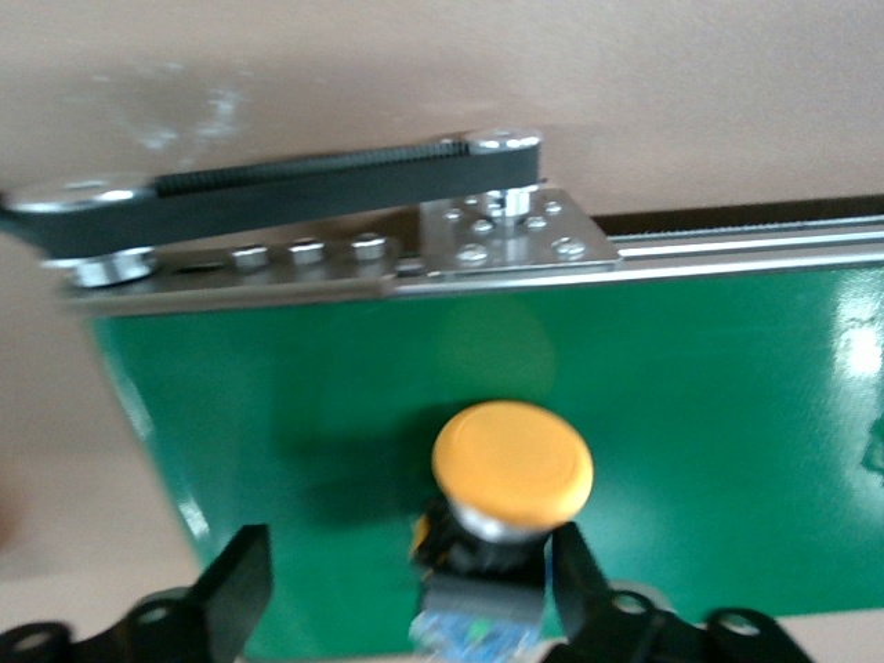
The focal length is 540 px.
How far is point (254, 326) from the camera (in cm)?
13.0
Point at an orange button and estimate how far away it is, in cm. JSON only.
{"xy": [511, 462], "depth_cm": 13.8}
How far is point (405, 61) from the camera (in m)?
0.164
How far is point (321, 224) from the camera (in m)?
0.181
